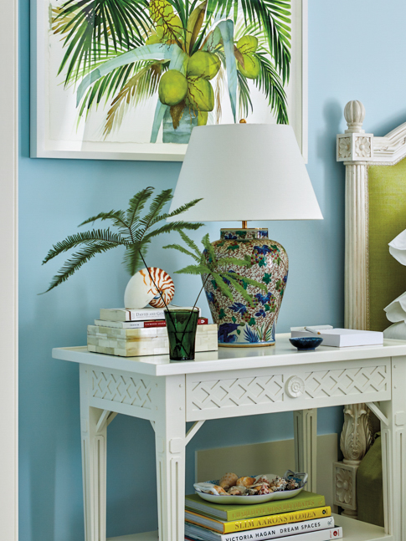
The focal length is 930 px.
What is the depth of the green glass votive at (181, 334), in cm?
207.2
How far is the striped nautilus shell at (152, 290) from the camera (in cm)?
229.1
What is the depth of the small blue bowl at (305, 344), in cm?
231.4
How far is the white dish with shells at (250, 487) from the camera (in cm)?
232.4
